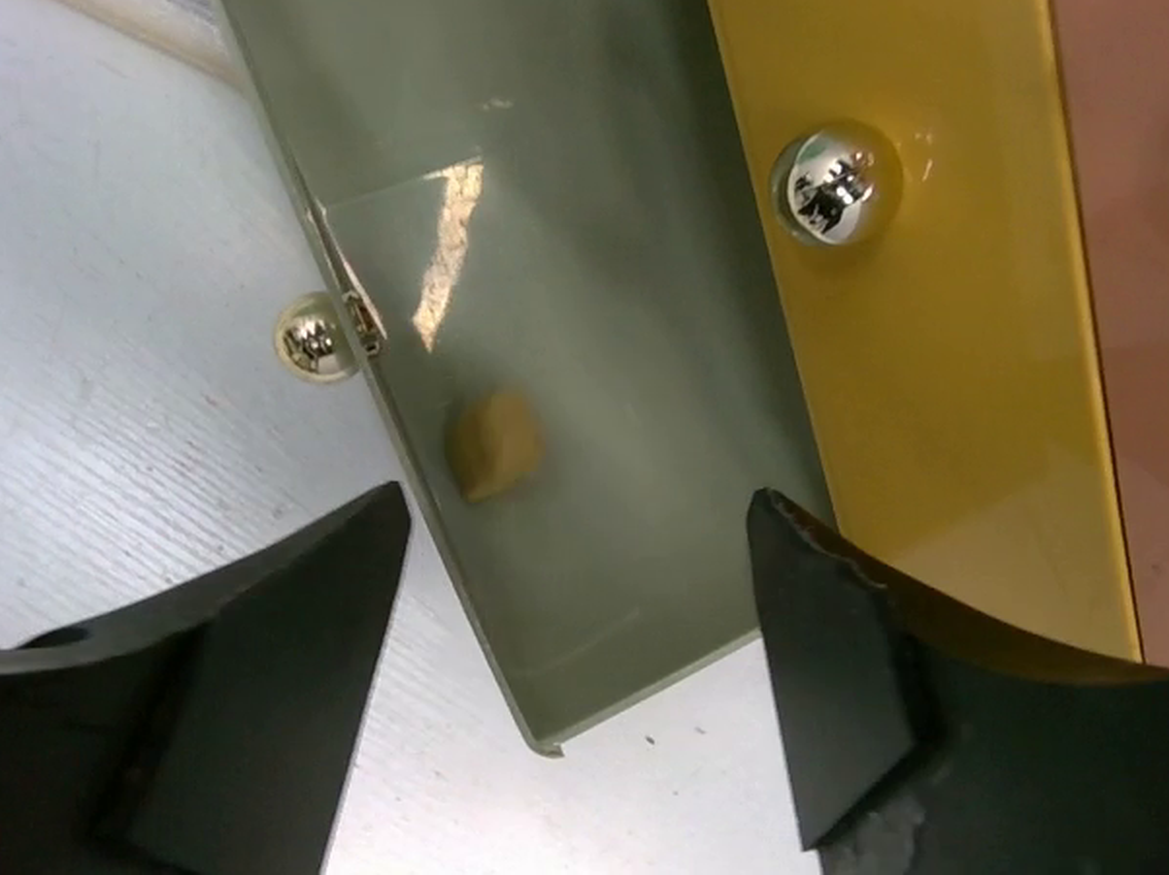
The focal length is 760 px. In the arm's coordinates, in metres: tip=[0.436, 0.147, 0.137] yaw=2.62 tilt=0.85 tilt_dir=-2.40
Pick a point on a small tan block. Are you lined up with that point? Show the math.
Small tan block: pixel (494, 447)
Spot straight below the gripper: (489, 447)
Error right in the picture ≈ 0.001 m
Error up in the picture ≈ 0.000 m
Picture right, in the arm's axes = (cos(yaw), sin(yaw)) = (cos(2.62), sin(2.62)) = (-0.867, 0.498)
Picture up, in the arm's axes = (-sin(yaw), cos(yaw)) = (-0.498, -0.867)
Move = error right · picture right + error up · picture up = 0.001 · (-0.867, 0.498) + 0.000 · (-0.498, -0.867) = (-0.001, 0.000) m
New position = tip + move = (0.436, 0.147) + (-0.001, 0.000) = (0.435, 0.147) m
Length of the move = √((-0.001)² + 0.000²) = 0.001 m
Lined up (within 0.02 m)? 0.001 < 0.02, so yes
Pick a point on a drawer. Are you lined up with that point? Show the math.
Drawer: pixel (942, 332)
Spot straight below the gripper: (489, 447)
Error right in the picture ≈ 0.063 m
Error up in the picture ≈ 0.034 m
Picture right, in the arm's axes = (cos(yaw), sin(yaw)) = (cos(2.62), sin(2.62)) = (-0.867, 0.498)
Picture up, in the arm's axes = (-sin(yaw), cos(yaw)) = (-0.498, -0.867)
Move = error right · picture right + error up · picture up = 0.063 · (-0.867, 0.498) + 0.034 · (-0.498, -0.867) = (-0.072, 0.002) m
New position = tip + move = (0.436, 0.147) + (-0.072, 0.002) = (0.364, 0.149) m
Length of the move = √((-0.072)² + 0.002²) = 0.072 m
Lined up (within 0.02 m)? 0.072 ≥ 0.02, so no
